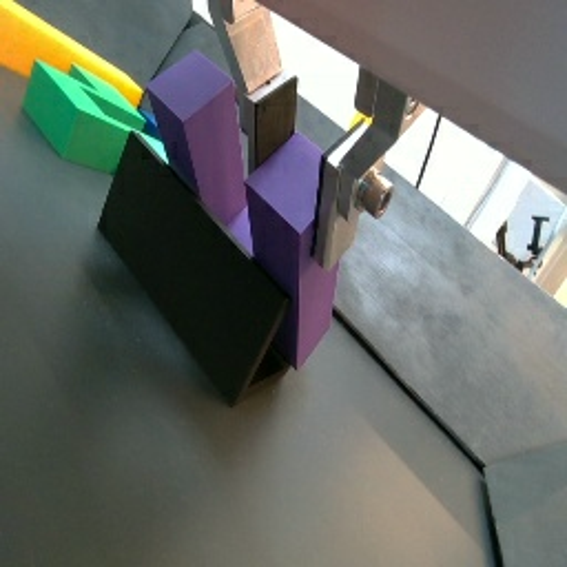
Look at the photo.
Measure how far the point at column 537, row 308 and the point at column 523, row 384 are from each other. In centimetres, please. 7.6 cm
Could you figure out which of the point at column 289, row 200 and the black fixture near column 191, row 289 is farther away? the black fixture near column 191, row 289
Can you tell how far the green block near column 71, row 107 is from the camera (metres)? 0.237 m
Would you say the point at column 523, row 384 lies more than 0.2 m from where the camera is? yes
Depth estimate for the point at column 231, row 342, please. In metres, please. 0.165 m
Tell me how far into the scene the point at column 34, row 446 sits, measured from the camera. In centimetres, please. 9.8 cm
